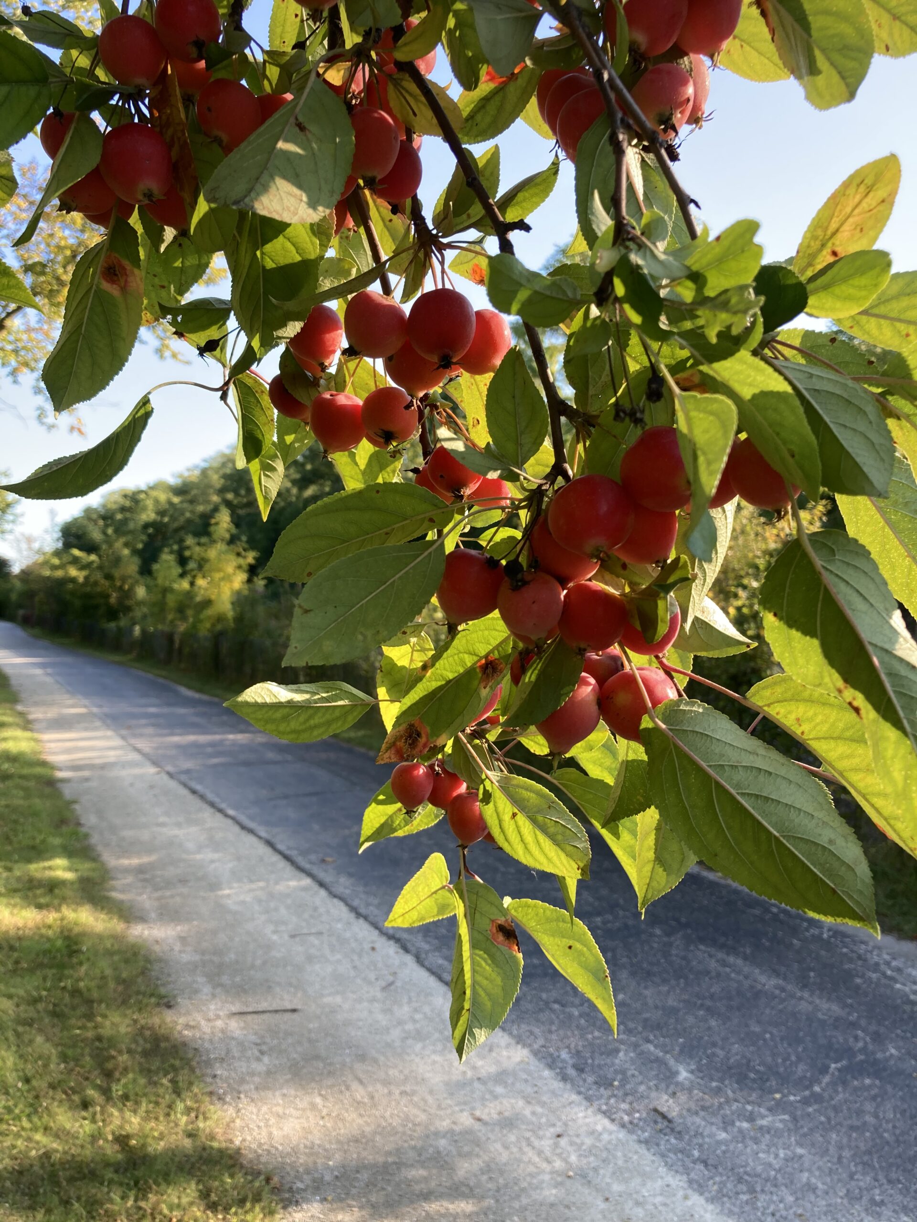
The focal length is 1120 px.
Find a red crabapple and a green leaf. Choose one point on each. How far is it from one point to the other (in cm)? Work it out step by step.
Red crabapple: at (591, 516), depth ≈ 29.3 cm
Green leaf: at (756, 815), depth ≈ 29.0 cm
Offset in the image plane ≈ 8.9 cm
Depth offset = 29.3 − 29.0 = 0.3 cm
Total distance = √(offset in the image plane² + depth offset²) = √(8.9² + 0.3²) = 8.9 cm
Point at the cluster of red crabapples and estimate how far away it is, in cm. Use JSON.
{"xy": [405, 364], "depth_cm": 37.8}
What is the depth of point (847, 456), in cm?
26.7
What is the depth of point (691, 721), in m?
0.313
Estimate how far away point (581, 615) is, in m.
0.316
